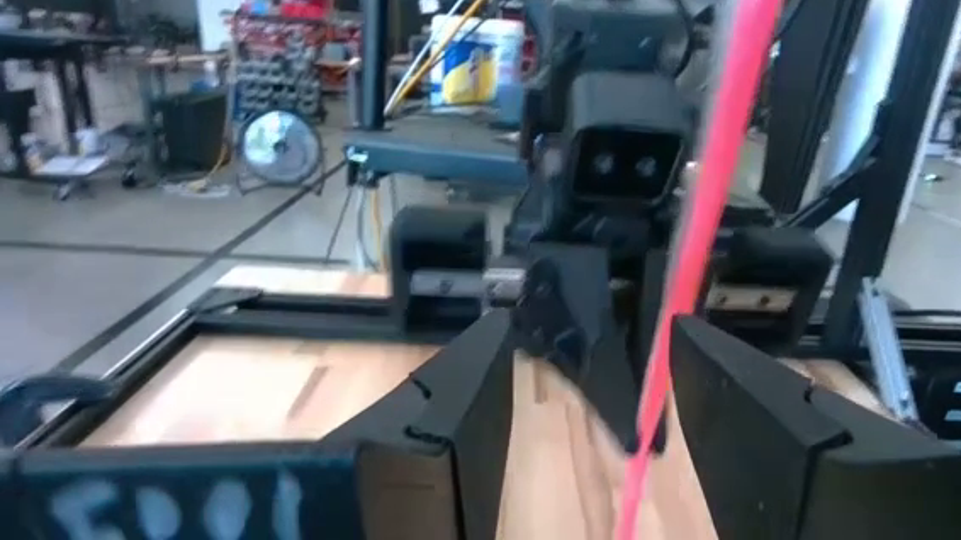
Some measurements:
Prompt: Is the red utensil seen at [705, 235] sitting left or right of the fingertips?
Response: Right

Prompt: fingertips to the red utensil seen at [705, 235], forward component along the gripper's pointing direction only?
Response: 2.2 centimetres

